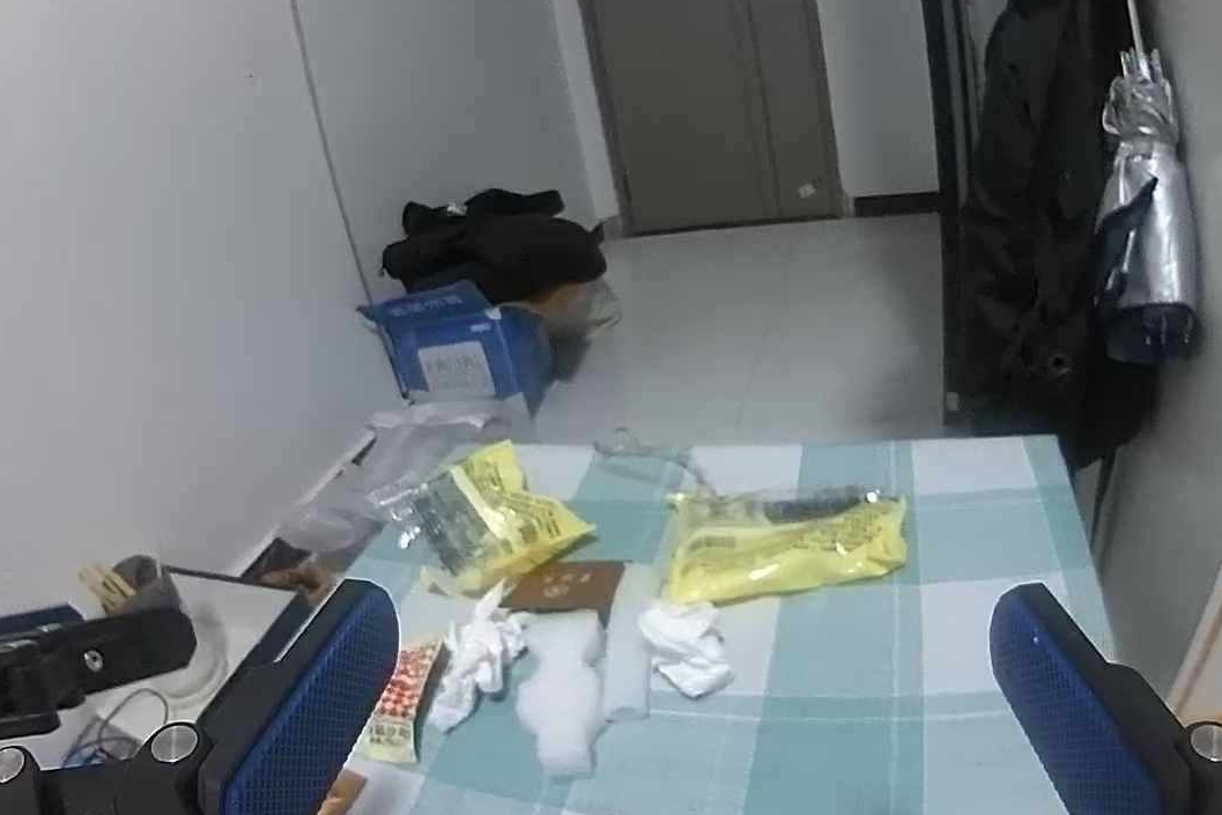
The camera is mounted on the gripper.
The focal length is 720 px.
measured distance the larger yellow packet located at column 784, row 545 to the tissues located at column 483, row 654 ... 16 cm.
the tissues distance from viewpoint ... 31 cm.
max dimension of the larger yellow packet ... 13 cm.
